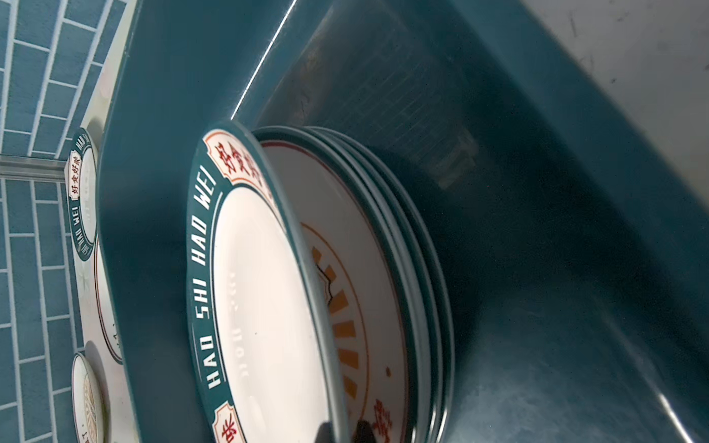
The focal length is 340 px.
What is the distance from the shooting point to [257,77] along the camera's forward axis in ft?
0.717

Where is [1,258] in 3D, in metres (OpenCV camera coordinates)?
(-0.647, 0.064, 0.596)

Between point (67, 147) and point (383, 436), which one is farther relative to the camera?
point (67, 147)

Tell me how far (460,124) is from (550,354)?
0.085 m

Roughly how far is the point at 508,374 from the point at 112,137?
255 millimetres

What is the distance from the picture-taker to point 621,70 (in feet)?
0.364

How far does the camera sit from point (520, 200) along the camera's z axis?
0.125 m

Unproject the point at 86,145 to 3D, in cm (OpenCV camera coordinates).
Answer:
(-40.3, -10.5, 50.4)

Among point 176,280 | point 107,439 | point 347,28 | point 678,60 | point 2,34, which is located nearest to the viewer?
point 678,60

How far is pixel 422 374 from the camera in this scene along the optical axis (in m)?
0.104

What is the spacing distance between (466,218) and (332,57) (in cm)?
10.6

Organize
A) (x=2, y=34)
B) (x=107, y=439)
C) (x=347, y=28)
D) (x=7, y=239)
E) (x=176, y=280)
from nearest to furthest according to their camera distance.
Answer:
(x=347, y=28), (x=176, y=280), (x=2, y=34), (x=107, y=439), (x=7, y=239)

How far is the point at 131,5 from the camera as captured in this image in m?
0.396

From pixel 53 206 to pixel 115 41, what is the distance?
43.9 cm

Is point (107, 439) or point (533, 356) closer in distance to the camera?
point (533, 356)

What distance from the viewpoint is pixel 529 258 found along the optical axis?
0.404 feet

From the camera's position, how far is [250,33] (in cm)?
20.1

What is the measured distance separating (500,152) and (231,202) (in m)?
0.120

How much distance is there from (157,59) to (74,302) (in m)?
0.680

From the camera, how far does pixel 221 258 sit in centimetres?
18.6

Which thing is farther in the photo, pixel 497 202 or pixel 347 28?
pixel 347 28

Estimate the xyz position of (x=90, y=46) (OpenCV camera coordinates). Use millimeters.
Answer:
(-368, -227, 476)

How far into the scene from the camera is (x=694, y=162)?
0.100m
